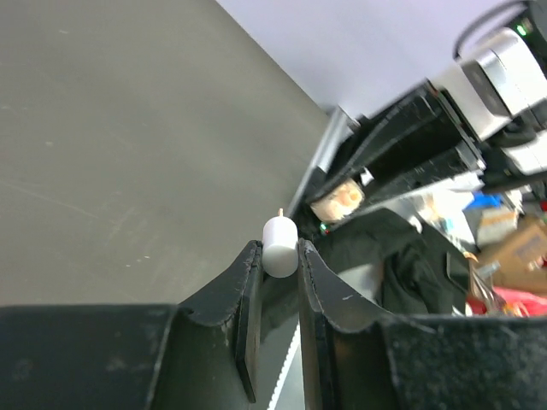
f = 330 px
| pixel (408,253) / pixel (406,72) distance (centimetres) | 40.9 |
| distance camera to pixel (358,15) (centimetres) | 66.3 |
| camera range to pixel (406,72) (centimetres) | 71.8 |
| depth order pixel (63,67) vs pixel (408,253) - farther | pixel (408,253) |
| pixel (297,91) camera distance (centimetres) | 79.4 |
